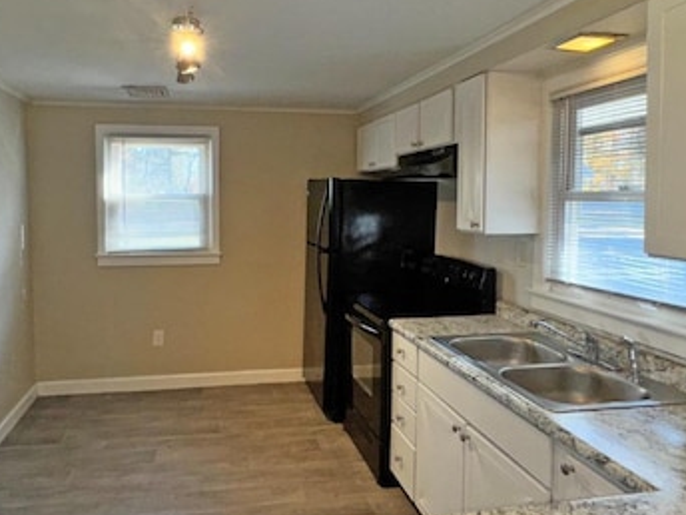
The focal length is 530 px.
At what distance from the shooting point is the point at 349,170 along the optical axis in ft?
14.9

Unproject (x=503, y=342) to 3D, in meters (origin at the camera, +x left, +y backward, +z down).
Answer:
(-0.74, -2.62, 0.39)

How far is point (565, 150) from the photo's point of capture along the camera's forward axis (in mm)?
2609

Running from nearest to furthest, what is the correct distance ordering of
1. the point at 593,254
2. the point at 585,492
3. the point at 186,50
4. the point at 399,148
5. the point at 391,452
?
the point at 585,492
the point at 186,50
the point at 593,254
the point at 391,452
the point at 399,148

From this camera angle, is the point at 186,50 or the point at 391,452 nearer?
the point at 186,50

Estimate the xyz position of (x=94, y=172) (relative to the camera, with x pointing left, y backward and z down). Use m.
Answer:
(1.98, -3.95, -0.68)

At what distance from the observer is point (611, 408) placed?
5.74ft

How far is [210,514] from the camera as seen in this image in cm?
266

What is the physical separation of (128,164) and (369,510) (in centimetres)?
303

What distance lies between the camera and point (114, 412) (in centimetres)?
377

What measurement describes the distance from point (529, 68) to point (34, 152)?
137 inches

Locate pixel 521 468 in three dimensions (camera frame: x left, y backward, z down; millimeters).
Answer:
(-564, -1824, 673)

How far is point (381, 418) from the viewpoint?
9.63 ft

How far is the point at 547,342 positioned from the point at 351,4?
172 cm

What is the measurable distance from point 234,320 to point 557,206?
273 centimetres

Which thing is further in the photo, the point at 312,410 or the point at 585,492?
the point at 312,410

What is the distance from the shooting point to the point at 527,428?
178 centimetres

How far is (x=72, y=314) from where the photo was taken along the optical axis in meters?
4.04

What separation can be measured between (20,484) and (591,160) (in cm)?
335

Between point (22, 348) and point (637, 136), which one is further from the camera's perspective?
point (22, 348)

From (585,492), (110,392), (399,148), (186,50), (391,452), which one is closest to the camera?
(585,492)

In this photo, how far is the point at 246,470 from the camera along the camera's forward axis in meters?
3.08

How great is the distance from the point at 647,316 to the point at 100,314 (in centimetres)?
368
